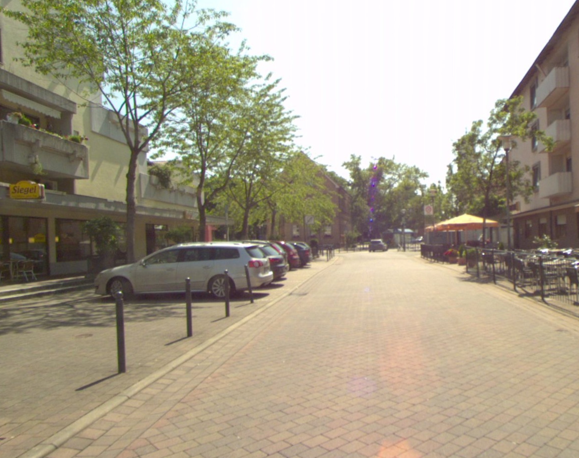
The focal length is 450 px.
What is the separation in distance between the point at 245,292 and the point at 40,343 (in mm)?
4944

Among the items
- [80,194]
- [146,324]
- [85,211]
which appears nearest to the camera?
[146,324]

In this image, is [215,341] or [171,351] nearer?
[171,351]

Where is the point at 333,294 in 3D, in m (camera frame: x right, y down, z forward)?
(1.46, 1.98, 13.47)

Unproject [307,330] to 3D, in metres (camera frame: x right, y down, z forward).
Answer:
(0.42, 1.83, 8.13)

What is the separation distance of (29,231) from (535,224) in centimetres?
2945

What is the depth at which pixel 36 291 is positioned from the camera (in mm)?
14952

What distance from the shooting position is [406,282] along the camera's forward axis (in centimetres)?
1527

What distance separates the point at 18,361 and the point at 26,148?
12.1m

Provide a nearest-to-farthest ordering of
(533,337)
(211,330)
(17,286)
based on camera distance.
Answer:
(533,337)
(211,330)
(17,286)

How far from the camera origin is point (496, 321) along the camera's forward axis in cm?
811

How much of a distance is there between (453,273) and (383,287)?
581cm

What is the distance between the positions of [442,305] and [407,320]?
1.96 meters

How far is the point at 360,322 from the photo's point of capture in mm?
8548

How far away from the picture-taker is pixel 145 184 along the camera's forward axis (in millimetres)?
27993

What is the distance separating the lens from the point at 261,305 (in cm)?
1174

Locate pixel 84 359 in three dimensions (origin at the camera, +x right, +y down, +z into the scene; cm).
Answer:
(-274, 183, 689)

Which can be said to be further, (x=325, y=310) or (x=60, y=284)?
(x=60, y=284)

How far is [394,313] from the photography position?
9554 millimetres

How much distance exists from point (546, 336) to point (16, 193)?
593 inches

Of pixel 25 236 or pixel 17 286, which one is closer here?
pixel 17 286

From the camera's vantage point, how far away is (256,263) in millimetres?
12340

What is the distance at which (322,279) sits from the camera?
18.4 m
